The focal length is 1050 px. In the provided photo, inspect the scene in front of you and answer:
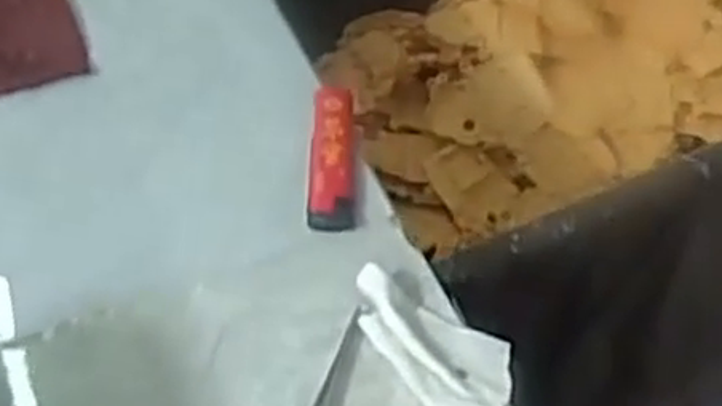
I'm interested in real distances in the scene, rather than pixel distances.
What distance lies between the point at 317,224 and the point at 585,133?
45.5 cm

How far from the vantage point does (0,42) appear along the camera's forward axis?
51.7 centimetres

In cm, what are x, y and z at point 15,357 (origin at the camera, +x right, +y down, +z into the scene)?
(-13.3, 5.9, 40.3)

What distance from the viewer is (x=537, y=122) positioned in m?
0.847

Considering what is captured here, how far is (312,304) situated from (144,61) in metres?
0.170

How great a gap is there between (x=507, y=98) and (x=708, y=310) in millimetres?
235

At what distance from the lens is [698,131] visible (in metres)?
0.848

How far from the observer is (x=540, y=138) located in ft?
2.766

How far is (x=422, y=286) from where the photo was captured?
42.3 centimetres

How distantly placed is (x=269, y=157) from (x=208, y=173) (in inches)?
1.10

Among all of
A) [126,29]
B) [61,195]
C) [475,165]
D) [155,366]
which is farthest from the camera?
[475,165]

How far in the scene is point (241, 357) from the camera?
0.406m

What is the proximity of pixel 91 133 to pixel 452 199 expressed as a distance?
38.5cm

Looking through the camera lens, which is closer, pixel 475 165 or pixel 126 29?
pixel 126 29

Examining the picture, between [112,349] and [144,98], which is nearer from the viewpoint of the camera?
[112,349]

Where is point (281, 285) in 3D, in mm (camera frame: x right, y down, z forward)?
(-32, 33, 425)

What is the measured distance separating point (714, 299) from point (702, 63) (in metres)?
0.246

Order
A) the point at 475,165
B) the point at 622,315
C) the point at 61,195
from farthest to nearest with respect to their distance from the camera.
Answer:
the point at 475,165 → the point at 622,315 → the point at 61,195

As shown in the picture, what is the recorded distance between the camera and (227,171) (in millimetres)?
465

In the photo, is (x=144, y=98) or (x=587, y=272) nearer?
(x=144, y=98)

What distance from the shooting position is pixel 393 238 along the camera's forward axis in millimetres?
440

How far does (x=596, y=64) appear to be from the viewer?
0.867 m

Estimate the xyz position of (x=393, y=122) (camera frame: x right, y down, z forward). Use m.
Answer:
(0.027, -0.068, 0.882)
